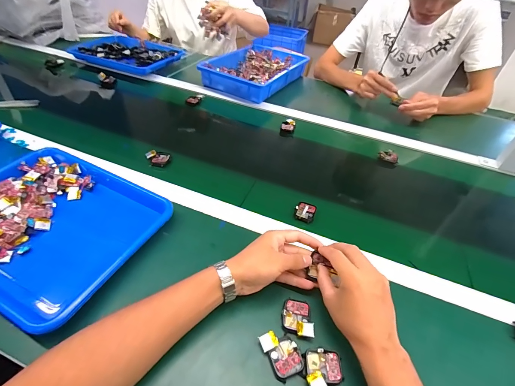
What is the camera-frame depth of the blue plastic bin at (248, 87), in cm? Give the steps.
Edges: (204, 86), (304, 54)
True size parallel to the image plane ≈ 36.8 cm
Size in pixels = √((304 − 204)² + (86 − 54)²) = 105 px
Focal length ≈ 280 px
Depth = focal length × true size ÷ size in pixels = 280 × 36.8 ÷ 105 = 98.1 cm
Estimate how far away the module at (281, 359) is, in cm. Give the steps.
Edges: (269, 330), (292, 376)
True size parallel to the image plane ≈ 6.5 cm
Size in pixels = √((292 − 269)² + (376 − 330)²) = 51 px
Depth = focal length × true size ÷ size in pixels = 280 × 6.5 ÷ 51 = 35.7 cm
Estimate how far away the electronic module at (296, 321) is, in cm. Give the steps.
Edges: (298, 300), (298, 336)
True size parallel to the image plane ≈ 4.9 cm
Size in pixels = 336 − 300 = 36 px
Depth = focal length × true size ÷ size in pixels = 280 × 4.9 ÷ 36 = 38.1 cm
